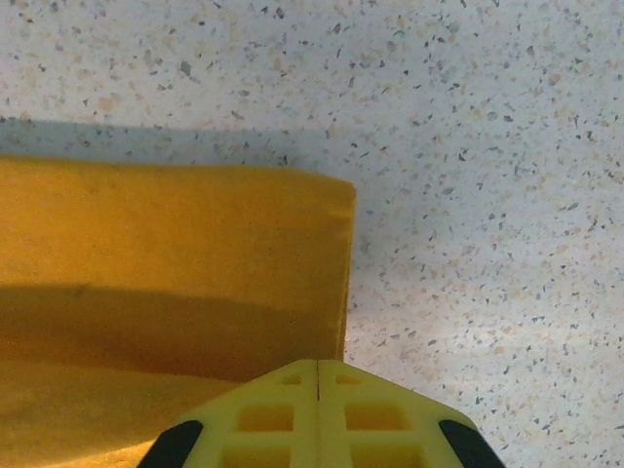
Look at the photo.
[request] How much further away from here is the point at <322, 99> than the point at <398, 404>? Round it.
[reply] roughly 6 centimeters
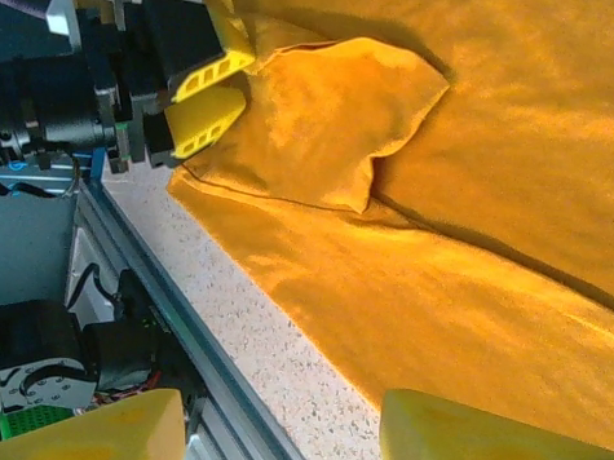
[request] How much further away from here is the point at <447, 18> than the point at <445, 439>? Round it.
[reply] roughly 17 centimeters
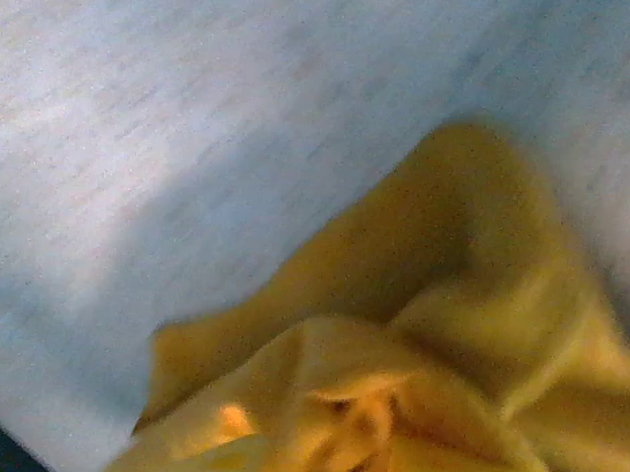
[request] How much further away from here is the point at <39, 394> than the point at <251, 112>? Round it.
[reply] roughly 26 centimeters
